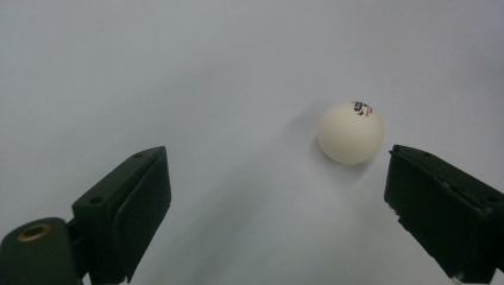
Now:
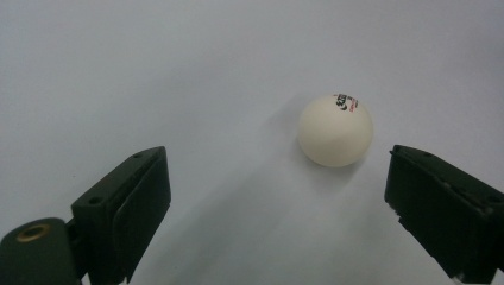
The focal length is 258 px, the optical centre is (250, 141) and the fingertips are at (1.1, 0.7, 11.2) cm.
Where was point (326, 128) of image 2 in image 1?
[345, 130]
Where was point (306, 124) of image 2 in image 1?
[325, 127]
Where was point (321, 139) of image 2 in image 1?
[339, 139]
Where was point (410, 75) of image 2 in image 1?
[417, 87]
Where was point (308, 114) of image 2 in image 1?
[328, 118]
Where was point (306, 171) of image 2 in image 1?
[320, 169]
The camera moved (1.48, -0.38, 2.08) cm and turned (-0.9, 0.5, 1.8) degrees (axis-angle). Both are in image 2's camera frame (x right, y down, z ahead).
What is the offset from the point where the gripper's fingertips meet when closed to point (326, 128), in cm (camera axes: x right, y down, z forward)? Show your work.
In image 1: (345, 130)
Lens distortion: small
Corrected for the turn = (345, 130) rotated by (0.9, -0.5, -1.8) degrees = (342, 123)
Shift in x = 342 − 326 = 16 px
Pixels from centre = 342 − 250 = 92 px
Depth = (focal length × move right − pixels from centre × move ahead) / shift = (258 × 1.48 − 92 × 2.08) / 16 = (381.84 − 191.36) / 16 = 190.48 / 16 = 11.9 cm
Right of the camera = (x − centre x) × depth / focal length = (326 − 250) × 11.9 / 258 = 3.5 cm
Down from the camera = (y − centre y) × depth / focal length = (128 − 141) × 11.9 / 258 = -0.6 cm
From the fingertips = (right, down, depth) − fingertips = (3.5, -0.6, 11.9) − (1.1, 0.7, 11.2) = (2.4, -1.3, 0.7) cm
Would the fingertips close on that exact spot? maybe
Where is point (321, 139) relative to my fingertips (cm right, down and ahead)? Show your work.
In image 1: (339, 139)
Lens distortion: small
Corrected for the turn = (339, 139) rotated by (0.9, -0.5, -1.8) degrees = (336, 132)
Shift in x = 336 − 321 = 15 px
Pixels from centre = 336 − 250 = 86 px
Depth = (focal length × move right − pixels from centre × move ahead) / shift = (258 × 1.48 − 86 × 2.08) / 15 = (381.84 − 178.88) / 15 = 202.96 / 15 = 13.5 cm
Right of the camera = (x − centre x) × depth / focal length = (321 − 250) × 13.5 / 258 = 3.7 cm
Down from the camera = (y − centre y) × depth / focal length = (139 − 141) × 13.5 / 258 = -0.1 cm
From the fingertips = (right, down, depth) − fingertips = (3.7, -0.1, 13.5) − (1.1, 0.7, 11.2) = (2.6, -0.8, 2.3) cm
Would the fingertips close on that exact spot? no
